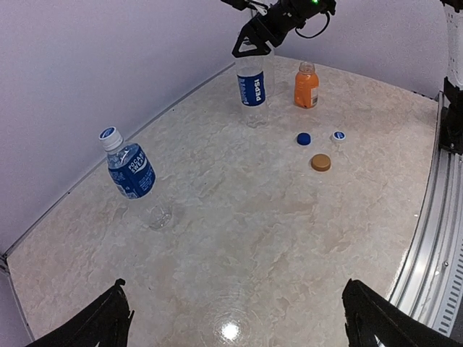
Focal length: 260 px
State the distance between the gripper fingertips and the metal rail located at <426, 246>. roughly 41.5 cm
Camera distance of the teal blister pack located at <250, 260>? I can't tell, because I don't see any teal blister pack.
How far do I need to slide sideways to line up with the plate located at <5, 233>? This photo doesn't show any plate.
